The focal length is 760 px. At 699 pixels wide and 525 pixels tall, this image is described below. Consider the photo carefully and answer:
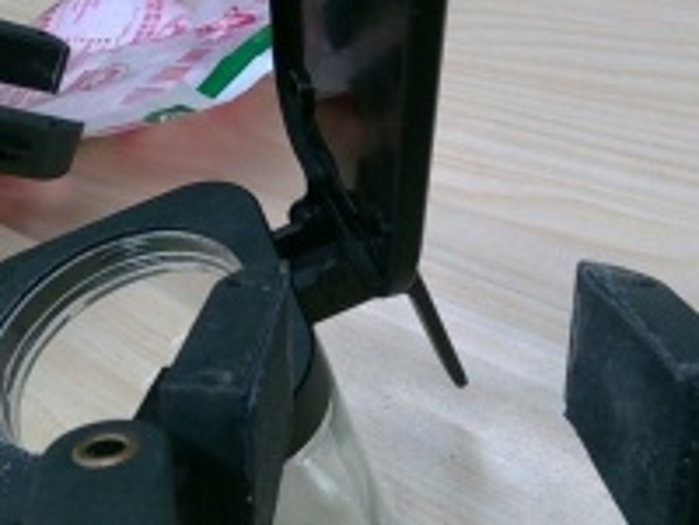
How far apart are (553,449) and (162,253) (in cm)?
11.4

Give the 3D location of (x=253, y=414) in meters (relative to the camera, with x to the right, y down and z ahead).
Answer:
(-0.009, 0.015, 0.073)

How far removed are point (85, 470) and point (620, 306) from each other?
5.9cm

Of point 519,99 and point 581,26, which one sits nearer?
point 519,99

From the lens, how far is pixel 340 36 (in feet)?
0.353

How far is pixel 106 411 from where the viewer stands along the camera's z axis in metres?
0.245

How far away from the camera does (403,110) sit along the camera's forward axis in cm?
8.8

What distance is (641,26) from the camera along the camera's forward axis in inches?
12.85

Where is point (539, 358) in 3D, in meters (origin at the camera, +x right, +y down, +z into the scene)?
(0.056, 0.028, 0.223)

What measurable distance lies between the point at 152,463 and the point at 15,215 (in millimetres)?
296

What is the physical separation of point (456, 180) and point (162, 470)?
23.1 centimetres

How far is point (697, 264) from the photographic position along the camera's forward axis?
23.4cm

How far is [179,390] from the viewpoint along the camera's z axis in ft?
0.239

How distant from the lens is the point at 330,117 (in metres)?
0.144

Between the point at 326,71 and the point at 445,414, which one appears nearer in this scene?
the point at 326,71

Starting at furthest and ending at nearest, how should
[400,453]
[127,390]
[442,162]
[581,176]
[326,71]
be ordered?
1. [442,162]
2. [581,176]
3. [127,390]
4. [400,453]
5. [326,71]

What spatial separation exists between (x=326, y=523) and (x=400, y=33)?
136mm

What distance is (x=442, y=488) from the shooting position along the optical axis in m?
0.202

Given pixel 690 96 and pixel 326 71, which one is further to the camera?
pixel 690 96

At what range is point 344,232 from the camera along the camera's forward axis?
0.482 feet

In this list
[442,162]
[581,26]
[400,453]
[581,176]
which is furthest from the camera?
[581,26]

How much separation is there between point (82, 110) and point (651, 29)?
23.8 cm

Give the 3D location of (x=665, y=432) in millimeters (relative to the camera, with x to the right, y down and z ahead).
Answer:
(32, 17, 74)
